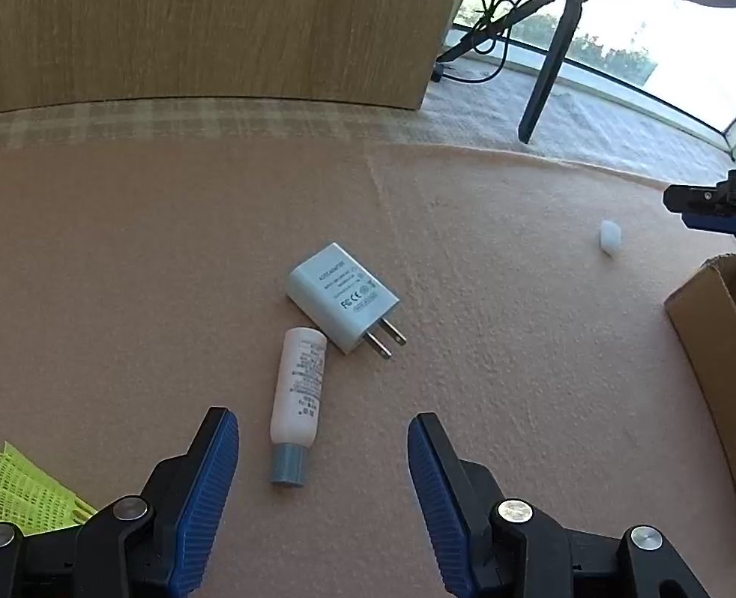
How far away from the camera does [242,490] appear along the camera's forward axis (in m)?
0.181

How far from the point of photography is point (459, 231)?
31.0cm

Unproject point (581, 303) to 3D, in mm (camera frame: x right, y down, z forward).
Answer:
(158, 3, 314)

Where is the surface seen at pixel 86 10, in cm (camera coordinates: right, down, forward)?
(-18.3, -19.6, 22.1)

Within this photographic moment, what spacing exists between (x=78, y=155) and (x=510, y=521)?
30.5cm

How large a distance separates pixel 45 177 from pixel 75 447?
0.571 ft

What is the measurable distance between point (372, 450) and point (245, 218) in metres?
0.148

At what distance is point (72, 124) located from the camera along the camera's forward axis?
259mm

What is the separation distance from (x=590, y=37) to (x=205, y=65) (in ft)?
1.849

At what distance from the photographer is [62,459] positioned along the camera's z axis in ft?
0.522

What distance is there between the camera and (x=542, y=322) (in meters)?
0.290

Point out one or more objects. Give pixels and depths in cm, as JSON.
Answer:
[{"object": "peach fleece-like cloth", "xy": [22, 313], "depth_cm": 18.4}, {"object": "white plastic charger plug", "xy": [342, 298], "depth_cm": 22.3}]

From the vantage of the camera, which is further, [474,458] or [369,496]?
[474,458]

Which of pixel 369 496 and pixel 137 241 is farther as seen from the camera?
pixel 137 241

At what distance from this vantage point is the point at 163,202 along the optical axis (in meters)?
0.247

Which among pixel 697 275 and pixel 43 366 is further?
pixel 697 275

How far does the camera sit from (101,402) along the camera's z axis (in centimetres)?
17.9

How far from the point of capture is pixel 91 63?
25.2 cm
